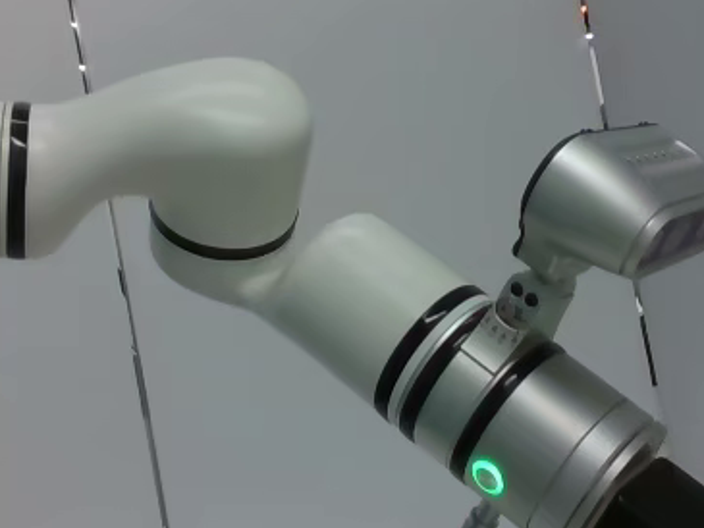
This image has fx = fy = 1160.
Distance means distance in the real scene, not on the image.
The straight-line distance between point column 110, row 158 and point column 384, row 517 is 51.7 centimetres.
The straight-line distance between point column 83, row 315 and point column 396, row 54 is 30.7 centimetres.
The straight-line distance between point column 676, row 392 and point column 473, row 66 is 30.5 centimetres.
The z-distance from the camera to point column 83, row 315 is 81.9 centimetres.
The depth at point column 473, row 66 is 92.2 centimetres.
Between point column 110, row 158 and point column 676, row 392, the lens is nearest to point column 110, row 158.
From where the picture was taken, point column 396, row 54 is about 90.2 centimetres away.
